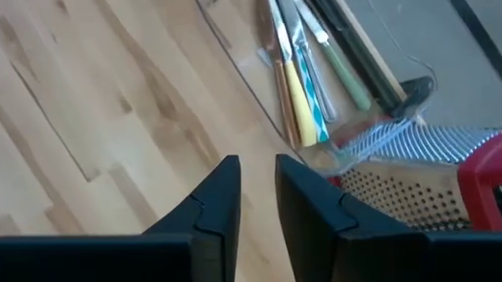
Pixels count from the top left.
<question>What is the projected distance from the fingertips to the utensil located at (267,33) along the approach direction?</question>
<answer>Approximately 0.326 metres.</answer>
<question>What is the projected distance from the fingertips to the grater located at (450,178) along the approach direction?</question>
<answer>Approximately 0.100 metres.</answer>
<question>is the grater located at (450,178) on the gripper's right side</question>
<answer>Yep</answer>
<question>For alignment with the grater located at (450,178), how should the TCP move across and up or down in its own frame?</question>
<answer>Move the gripper 0.146 metres right and 0.064 metres down.</answer>
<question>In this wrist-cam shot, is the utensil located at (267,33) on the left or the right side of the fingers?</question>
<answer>For the utensil located at (267,33), it's right.</answer>
